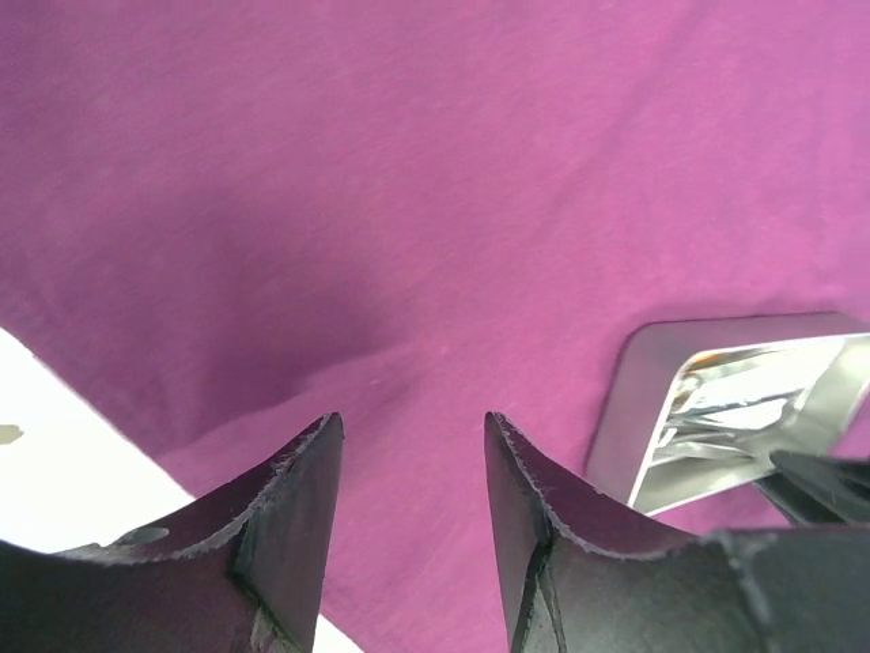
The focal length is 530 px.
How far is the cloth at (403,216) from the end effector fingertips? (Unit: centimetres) 5.9 centimeters
